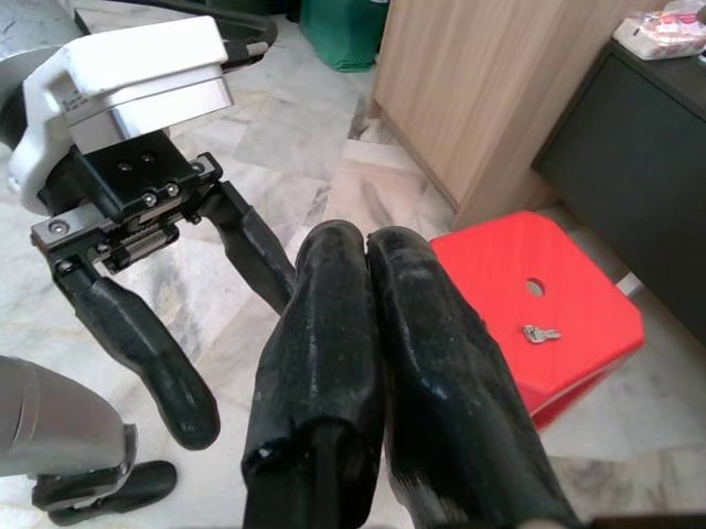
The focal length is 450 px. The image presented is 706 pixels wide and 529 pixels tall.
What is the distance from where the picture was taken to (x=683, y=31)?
0.868 metres

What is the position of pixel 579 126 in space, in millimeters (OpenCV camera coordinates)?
(509, -293, 1001)

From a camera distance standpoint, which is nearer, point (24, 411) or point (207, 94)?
point (207, 94)

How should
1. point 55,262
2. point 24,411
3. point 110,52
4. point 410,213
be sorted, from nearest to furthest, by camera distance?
point 110,52, point 55,262, point 24,411, point 410,213

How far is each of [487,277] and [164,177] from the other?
20.47 inches

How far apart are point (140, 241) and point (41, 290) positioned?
0.974m

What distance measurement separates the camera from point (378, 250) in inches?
3.31

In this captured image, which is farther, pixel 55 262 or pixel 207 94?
pixel 55 262

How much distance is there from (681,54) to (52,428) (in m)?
1.194

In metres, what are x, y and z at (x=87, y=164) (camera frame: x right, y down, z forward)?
(-0.092, -0.032, 0.154)

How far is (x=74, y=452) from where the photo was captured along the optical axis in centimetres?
38.5

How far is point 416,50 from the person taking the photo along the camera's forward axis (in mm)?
1204

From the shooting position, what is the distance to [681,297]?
0.901m

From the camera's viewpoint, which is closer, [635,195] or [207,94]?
[207,94]

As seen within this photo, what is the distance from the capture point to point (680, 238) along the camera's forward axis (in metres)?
0.880

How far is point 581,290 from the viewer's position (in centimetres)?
62.9

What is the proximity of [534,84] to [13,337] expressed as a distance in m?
1.180

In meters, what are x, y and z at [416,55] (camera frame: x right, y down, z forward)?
(0.171, -0.545, 1.209)

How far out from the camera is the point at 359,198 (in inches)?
49.87

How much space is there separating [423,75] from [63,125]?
1.192 meters

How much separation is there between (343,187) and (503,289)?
75.5 centimetres

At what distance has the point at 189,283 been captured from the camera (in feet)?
3.350

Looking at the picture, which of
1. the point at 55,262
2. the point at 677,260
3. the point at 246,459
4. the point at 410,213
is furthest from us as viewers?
the point at 410,213
